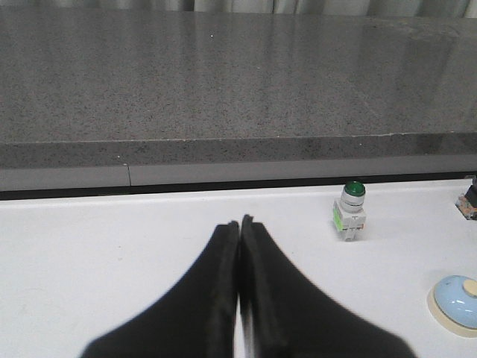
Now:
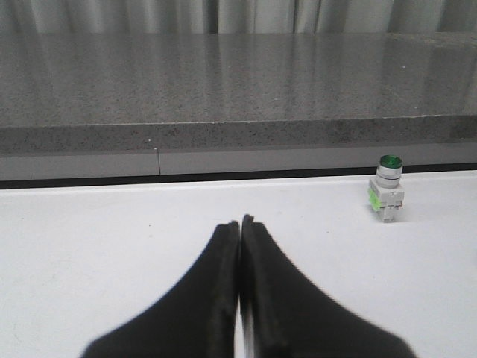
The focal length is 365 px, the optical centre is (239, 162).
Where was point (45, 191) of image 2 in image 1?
[13, 204]
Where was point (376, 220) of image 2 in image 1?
[338, 238]
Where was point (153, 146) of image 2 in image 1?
[123, 162]
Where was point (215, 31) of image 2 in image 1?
[190, 8]
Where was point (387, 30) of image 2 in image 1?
[367, 13]
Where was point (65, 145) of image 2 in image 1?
[31, 160]
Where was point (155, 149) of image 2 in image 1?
[125, 165]
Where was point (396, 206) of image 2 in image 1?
[358, 228]
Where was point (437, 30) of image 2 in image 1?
[416, 14]
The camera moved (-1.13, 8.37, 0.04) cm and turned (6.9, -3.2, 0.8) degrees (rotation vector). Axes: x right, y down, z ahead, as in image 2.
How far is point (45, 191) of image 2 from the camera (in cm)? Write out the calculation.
Match in image 1: (13, 204)
Lens distortion: small
Without the rotation = (13, 204) rotated by (-6.9, 3.2, -0.8) degrees = (37, 250)
Parallax in y = 250 − 191 = 59 px
Pixels from centre = 250 − 162 = 88 px
Depth = (focal length × move down − pixels from centre × move ahead) / parallax = (365 × 8.37 − 88 × 0.04) / 59 = (3055.05 − 3.52) / 59 = 3051.53 / 59 = 51.7 cm
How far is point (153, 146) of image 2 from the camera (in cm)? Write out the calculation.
Match in image 1: (123, 162)
Lens distortion: small
Without the rotation = (123, 162) rotated by (-6.9, 3.2, -0.8) degrees = (145, 207)
Parallax in y = 207 − 146 = 61 px
Pixels from centre = 207 − 162 = 45 px
Depth = (focal length × move down − pixels from centre × move ahead) / parallax = (365 × 8.37 − 45 × 0.04) / 61 = (3055.05 − 1.8) / 61 = 3053.25 / 61 = 50.1 cm
